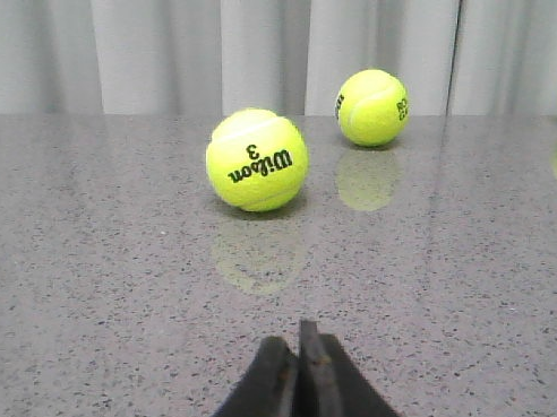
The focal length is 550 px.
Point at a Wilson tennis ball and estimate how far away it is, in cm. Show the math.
Location: (256, 155)
Edge pixels: (206, 159), (308, 159)
Size in the image = 308 - 206 = 102 px
Real size ≈ 6.9 cm
Distance from the camera = focal length × real size / size in the image = 550 × 6.9 / 102 = 37.2 cm
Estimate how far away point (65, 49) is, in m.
0.637
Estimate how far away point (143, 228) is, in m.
0.375
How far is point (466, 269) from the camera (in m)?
0.318
